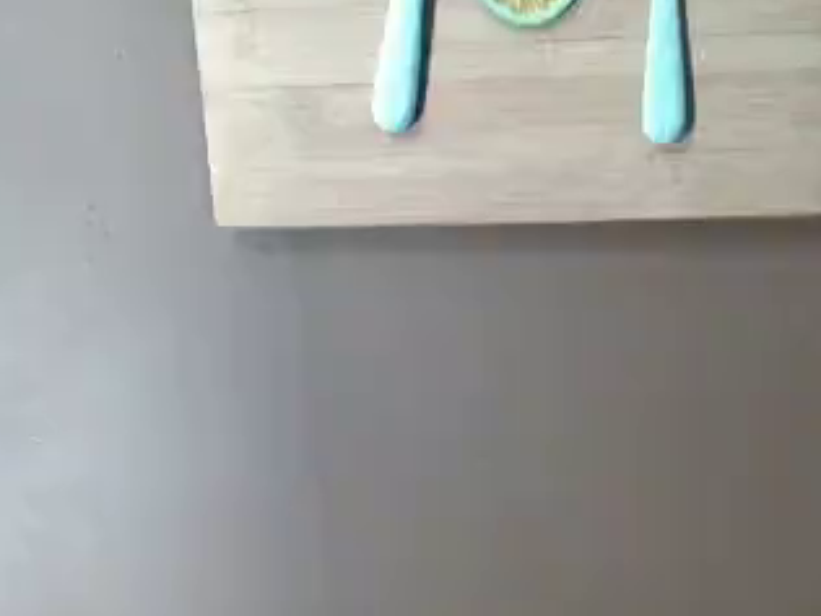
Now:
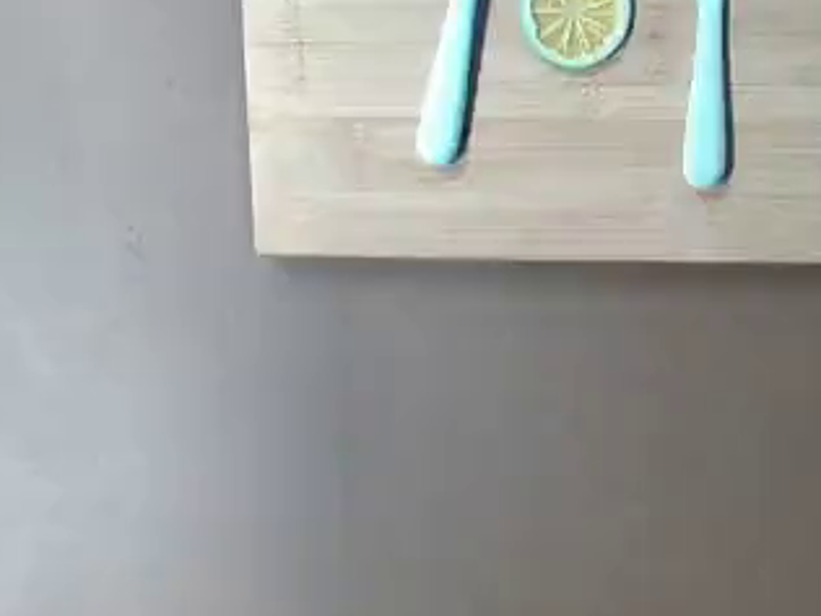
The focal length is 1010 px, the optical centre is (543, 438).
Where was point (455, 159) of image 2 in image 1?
[412, 124]
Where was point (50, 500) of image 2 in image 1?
[25, 484]
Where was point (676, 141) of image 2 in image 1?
[635, 96]
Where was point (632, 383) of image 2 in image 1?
[602, 345]
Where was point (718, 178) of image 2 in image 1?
[679, 132]
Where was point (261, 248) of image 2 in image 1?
[221, 221]
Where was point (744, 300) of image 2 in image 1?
[712, 256]
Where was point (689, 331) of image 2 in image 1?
[658, 290]
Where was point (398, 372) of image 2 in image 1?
[366, 343]
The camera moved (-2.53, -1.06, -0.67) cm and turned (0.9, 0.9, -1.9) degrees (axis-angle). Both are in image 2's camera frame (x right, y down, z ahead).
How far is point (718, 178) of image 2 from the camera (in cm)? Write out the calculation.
Match in image 1: (679, 132)
Lens distortion: small
Corrected for the turn = (679, 132) rotated by (-0.9, -0.9, 1.9) degrees = (672, 154)
Disparity in x = 672 - 718 = -46 px
Pixels from centre = 672 - 543 = 129 px
Depth = (focal length × move right - pixels from centre × move ahead) / disparity = (1010 × (-2.53) - 129 × (-0.67)) / (-46) = (-2555.3 - (-86.43)) / (-46) = -2468.87 / (-46) = 53.7 cm
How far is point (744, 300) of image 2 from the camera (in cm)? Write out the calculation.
Match in image 1: (712, 256)
Lens distortion: small
Corrected for the turn = (712, 256) rotated by (-0.9, -0.9, 1.9) degrees = (701, 278)
Disparity in x = 701 - 744 = -43 px
Pixels from centre = 701 - 543 = 158 px
Depth = (focal length × move right - pixels from centre × move ahead) / disparity = (1010 × (-2.53) - 158 × (-0.67)) / (-43) = (-2555.3 - (-105.86)) / (-43) = -2449.44 / (-43) = 57.0 cm
